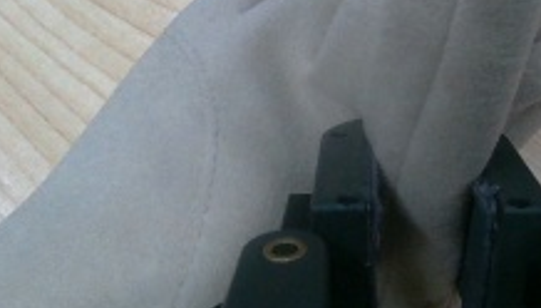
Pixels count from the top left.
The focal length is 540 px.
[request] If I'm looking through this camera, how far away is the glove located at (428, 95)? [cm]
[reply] Roughly 7.9 centimetres.
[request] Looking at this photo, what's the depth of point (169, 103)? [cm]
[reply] Roughly 11.8 centimetres.
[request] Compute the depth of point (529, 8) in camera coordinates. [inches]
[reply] Roughly 2.6 inches.
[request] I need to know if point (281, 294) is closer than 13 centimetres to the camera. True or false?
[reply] True.
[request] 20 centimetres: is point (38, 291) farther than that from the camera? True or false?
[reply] False.
